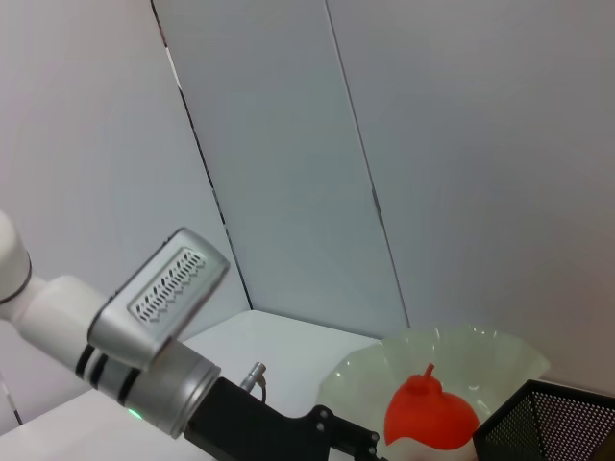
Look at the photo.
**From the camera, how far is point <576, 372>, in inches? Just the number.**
22.7

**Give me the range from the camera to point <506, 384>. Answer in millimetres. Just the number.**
571

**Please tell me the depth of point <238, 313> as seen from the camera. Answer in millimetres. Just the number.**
1052

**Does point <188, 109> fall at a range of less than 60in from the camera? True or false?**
true

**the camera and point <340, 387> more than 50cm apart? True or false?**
true

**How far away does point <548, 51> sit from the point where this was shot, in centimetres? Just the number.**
48.9

